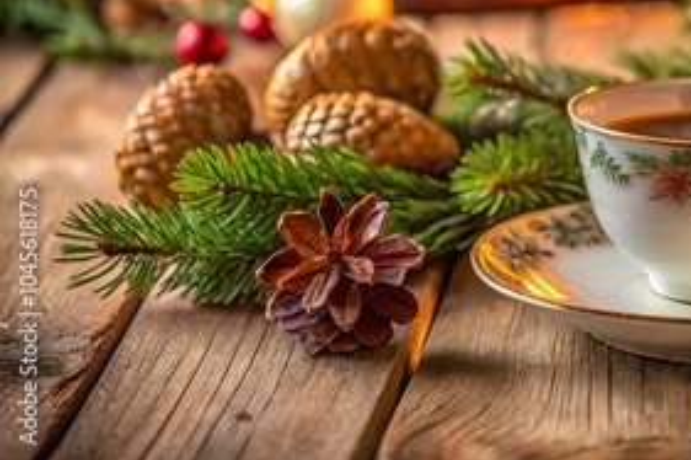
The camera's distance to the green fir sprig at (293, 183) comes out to 85.4 centimeters.
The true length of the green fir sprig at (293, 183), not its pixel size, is 18.8 centimeters.
